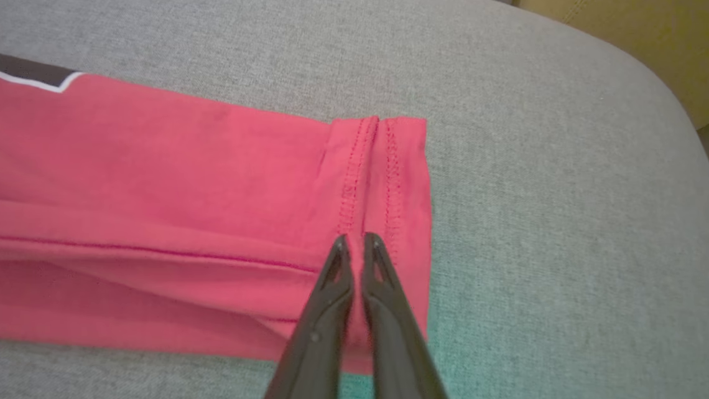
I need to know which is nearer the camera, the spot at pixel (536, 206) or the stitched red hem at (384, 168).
the stitched red hem at (384, 168)
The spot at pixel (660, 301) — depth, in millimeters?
approximately 150 mm
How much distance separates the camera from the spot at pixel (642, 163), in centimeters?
approximately 18.9 cm
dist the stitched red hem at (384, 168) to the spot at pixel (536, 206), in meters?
approximately 0.089 m
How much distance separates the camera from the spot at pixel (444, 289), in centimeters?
approximately 12.9 cm
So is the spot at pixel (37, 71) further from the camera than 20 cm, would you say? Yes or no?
no
